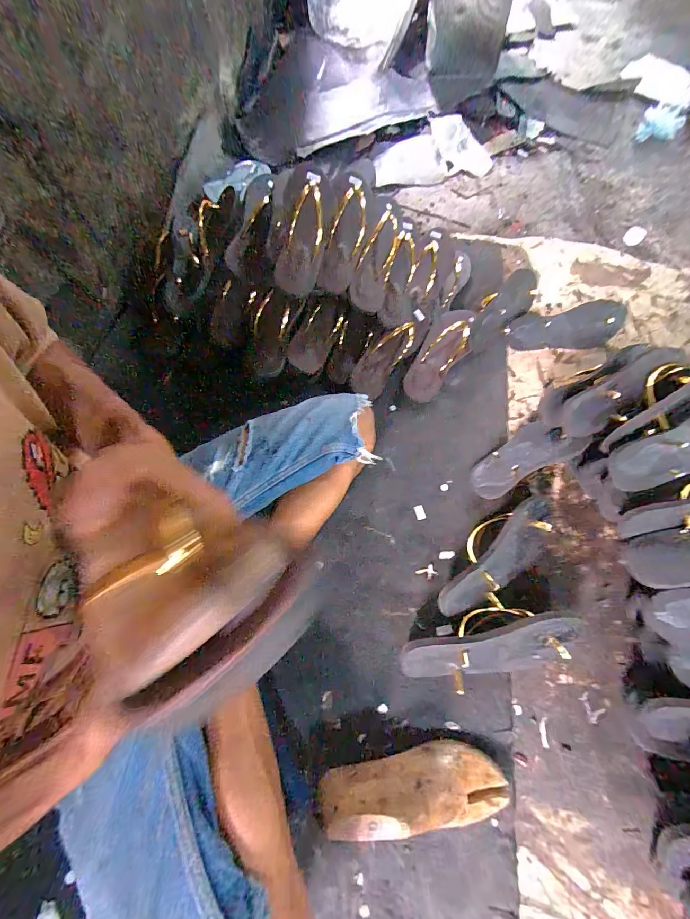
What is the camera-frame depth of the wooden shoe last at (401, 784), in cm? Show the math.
Edges: (319, 816), (505, 777)
Physical size across the line of sight ≈ 23.3 cm
Size in pixels = √((505 - 319)² + (816 - 777)²) = 190 px
Focal length ≈ 340 px
Depth = focal length · physical size / size in pixels = 340 · 23.3 / 190 = 41.7 cm
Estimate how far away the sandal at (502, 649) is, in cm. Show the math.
Edges: (400, 670), (580, 631)
Physical size across the line of sight ≈ 26.4 cm
Size in pixels = √((580 - 400)² + (670 - 631)²) = 184 px
Depth = focal length · physical size / size in pixels = 340 · 26.4 / 184 = 48.8 cm
